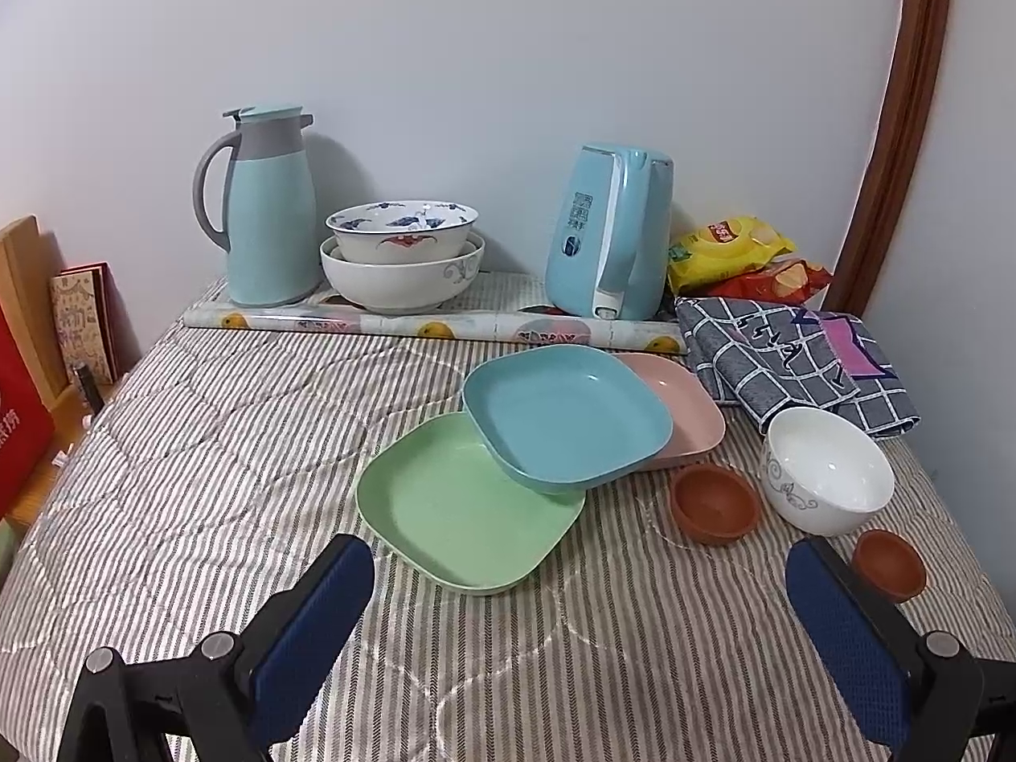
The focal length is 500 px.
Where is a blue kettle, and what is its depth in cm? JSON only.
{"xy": [604, 268], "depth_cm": 49.4}
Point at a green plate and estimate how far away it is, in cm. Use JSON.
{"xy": [435, 493], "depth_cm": 34.8}
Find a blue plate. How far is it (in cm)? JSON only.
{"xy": [564, 417], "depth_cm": 38.9}
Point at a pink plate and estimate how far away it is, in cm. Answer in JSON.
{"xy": [698, 421], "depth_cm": 44.4}
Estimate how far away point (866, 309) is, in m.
0.731
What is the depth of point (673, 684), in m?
0.262
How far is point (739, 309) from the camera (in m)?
0.533
